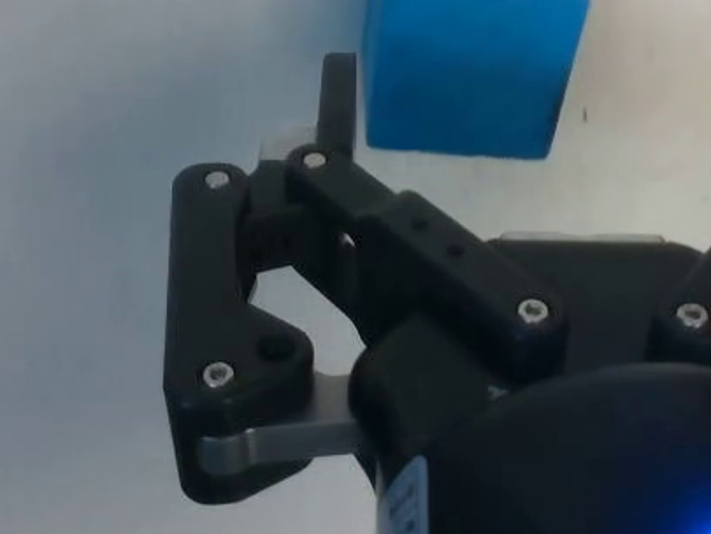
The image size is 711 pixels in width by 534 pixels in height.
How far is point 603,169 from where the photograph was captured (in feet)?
1.130

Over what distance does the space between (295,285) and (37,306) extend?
0.090 metres

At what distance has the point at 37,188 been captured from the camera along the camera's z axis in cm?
34.6

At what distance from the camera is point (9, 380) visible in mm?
402

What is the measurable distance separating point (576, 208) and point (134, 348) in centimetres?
16.7

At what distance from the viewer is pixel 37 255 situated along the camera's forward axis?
363 mm

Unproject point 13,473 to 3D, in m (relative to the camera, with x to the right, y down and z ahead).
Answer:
(-0.136, 0.082, 0.436)

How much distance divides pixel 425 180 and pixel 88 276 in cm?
12.1

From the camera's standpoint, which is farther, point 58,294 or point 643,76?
point 58,294

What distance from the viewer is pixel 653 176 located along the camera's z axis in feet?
1.139

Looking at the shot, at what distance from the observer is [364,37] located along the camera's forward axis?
301mm

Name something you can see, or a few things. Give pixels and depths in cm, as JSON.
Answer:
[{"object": "large blue block", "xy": [469, 21], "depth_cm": 24.7}]

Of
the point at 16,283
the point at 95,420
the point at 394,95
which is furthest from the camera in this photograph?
the point at 95,420

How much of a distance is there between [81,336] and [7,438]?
0.065 metres

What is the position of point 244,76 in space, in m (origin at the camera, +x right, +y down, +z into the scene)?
(-0.033, -0.057, 0.320)

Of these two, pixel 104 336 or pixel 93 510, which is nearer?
pixel 104 336

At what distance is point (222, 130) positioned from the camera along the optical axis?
1.091 ft

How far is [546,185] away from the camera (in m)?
0.348
